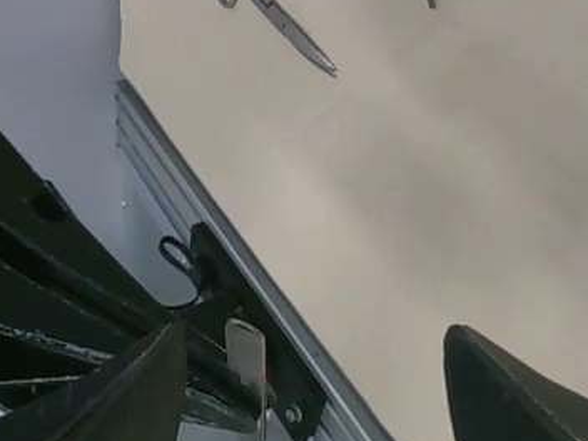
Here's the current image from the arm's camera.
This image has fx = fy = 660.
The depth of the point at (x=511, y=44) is 0.244 m.
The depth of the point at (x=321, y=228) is 0.397 m.
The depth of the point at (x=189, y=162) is 0.558 m.
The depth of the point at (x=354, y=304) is 0.384 m.
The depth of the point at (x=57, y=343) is 0.166 m.
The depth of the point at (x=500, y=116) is 0.258 m.
